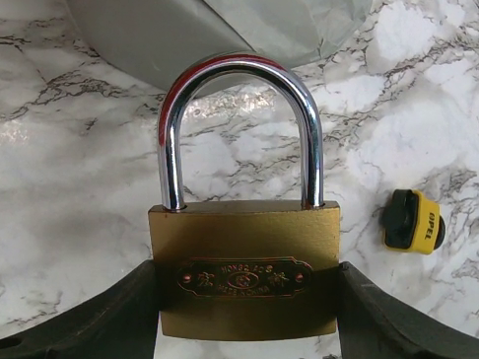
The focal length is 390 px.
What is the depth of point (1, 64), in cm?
18.3
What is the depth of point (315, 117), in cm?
13.0
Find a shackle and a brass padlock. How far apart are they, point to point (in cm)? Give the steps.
Shackle: pixel (247, 63), depth ≈ 12.3 cm
Brass padlock: pixel (247, 266), depth ≈ 13.4 cm
Difference across the image ≈ 6.6 cm
Depth difference = 13.4 − 12.3 = 1.1 cm
Straight-line distance = √(difference across the image² + depth difference²) = √(6.6² + 1.1²) = 6.7 cm
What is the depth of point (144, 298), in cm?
11.9
